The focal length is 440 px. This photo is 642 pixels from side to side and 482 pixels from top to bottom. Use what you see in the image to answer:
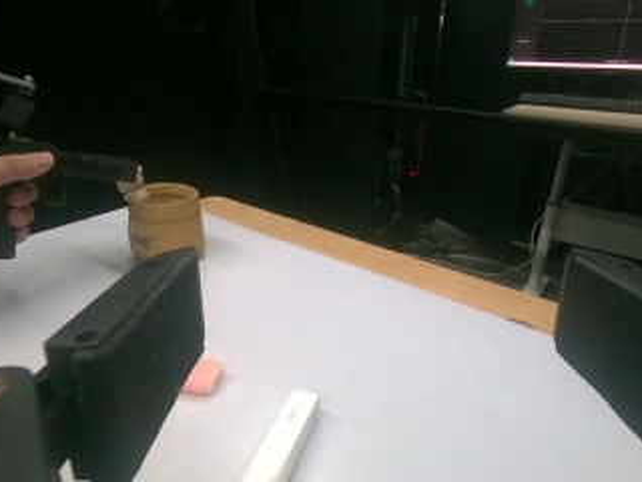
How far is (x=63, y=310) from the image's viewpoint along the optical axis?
413 millimetres

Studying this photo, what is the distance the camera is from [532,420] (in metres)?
0.293

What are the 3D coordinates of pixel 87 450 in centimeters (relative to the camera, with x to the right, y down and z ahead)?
(-3.3, 3.0, 6.3)

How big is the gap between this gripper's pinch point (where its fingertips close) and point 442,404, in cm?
23.6

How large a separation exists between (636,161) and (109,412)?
6.556ft

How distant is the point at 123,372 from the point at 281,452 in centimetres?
20.8

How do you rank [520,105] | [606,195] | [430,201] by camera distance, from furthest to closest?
[430,201] → [606,195] → [520,105]

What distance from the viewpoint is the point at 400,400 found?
1.020 ft

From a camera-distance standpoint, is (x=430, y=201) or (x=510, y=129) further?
(x=430, y=201)

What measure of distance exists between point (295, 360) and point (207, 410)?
78 millimetres

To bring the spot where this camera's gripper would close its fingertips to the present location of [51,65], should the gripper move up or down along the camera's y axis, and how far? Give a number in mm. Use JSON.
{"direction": "up", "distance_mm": 405}

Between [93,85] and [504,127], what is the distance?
100.4 centimetres

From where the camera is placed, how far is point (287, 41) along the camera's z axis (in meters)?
1.399

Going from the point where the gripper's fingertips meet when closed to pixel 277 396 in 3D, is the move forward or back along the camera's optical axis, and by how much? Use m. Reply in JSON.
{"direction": "forward", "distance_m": 0.202}

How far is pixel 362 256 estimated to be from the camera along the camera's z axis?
563mm

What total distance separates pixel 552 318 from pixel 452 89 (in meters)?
1.715

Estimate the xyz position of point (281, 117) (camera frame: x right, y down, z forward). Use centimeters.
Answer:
(-13.8, -44.1, 156.2)

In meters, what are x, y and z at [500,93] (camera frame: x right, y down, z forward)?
(0.739, -0.607, 1.766)

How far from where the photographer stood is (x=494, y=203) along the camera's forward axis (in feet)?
5.918

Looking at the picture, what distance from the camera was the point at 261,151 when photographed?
1.590m

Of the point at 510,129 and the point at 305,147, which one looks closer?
the point at 510,129

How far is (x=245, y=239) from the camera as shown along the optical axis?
22.17 inches

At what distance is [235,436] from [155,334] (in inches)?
9.30

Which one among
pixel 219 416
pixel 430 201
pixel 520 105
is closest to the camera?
pixel 219 416

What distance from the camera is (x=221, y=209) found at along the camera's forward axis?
711mm

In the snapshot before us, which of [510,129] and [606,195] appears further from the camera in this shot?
[606,195]

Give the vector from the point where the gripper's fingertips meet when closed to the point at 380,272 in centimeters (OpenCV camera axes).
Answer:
(5.9, 3.1, 40.9)
